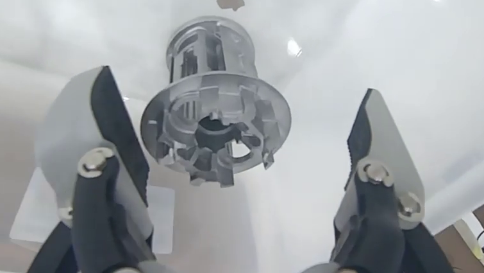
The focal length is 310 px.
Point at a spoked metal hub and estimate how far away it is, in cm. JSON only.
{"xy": [217, 121], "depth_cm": 12.5}
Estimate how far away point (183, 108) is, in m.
0.118
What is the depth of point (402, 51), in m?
0.175
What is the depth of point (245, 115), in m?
0.121
